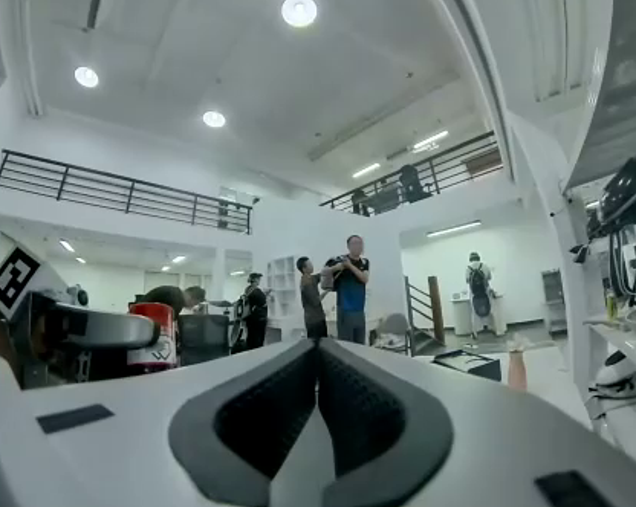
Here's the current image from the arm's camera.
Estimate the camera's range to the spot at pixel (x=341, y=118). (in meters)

5.556 meters

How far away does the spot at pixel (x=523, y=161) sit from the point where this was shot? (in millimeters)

2006 millimeters

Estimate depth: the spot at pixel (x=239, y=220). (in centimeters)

592.1 centimeters

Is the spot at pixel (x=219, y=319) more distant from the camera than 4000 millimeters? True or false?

false

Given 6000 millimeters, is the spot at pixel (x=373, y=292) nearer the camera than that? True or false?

true

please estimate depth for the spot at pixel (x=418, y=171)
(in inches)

178.5 inches

